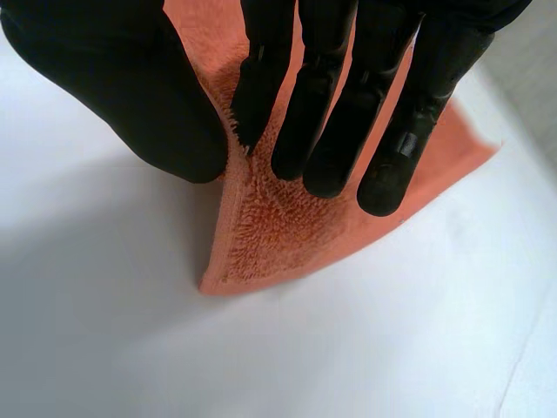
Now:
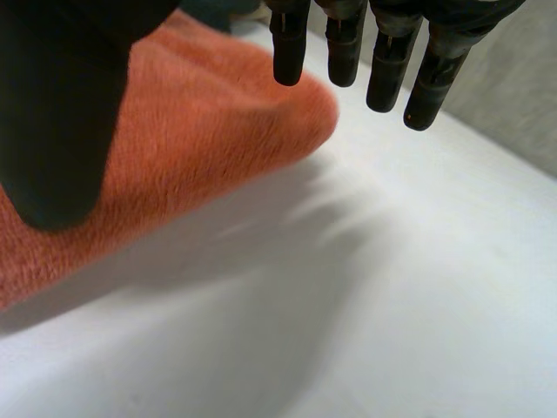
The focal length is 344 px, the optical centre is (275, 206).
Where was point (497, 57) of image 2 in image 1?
out of view
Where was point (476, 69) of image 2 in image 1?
out of view
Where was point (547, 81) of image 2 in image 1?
out of view
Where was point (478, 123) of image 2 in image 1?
out of view
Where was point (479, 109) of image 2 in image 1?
out of view
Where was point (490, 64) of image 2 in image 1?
out of view
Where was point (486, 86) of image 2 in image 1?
out of view
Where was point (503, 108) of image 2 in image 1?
out of view
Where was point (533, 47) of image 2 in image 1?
out of view
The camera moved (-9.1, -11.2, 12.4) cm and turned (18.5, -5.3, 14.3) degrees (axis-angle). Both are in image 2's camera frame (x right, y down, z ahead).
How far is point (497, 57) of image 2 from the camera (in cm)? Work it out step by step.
In image 1: out of view, so can't triangulate
Depth ≈ 51.9 cm
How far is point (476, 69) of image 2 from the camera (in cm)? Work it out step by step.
In image 1: out of view, so can't triangulate
Depth ≈ 54.2 cm
